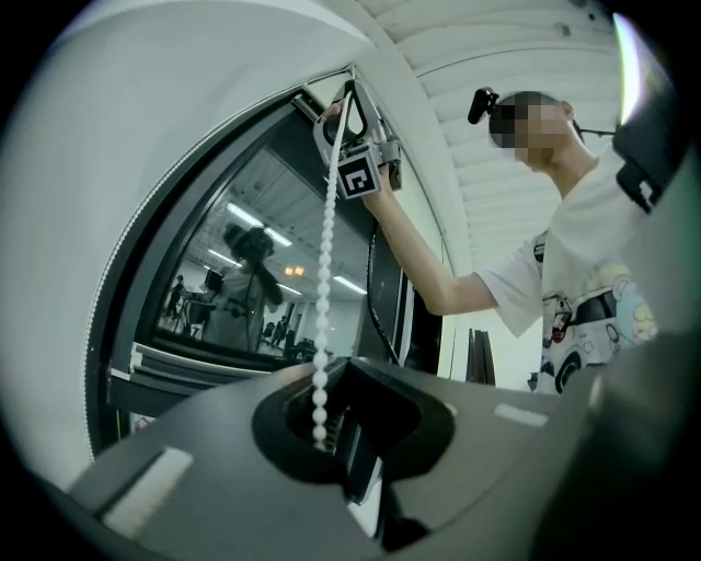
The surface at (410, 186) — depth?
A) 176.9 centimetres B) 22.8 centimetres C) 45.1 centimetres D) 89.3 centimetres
D
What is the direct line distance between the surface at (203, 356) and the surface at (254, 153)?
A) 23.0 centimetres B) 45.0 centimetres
B
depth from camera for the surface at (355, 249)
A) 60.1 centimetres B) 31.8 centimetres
A
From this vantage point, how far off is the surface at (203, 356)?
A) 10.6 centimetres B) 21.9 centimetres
B
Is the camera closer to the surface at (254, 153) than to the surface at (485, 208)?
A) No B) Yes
B
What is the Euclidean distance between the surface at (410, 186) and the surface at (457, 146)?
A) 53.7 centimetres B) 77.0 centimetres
B
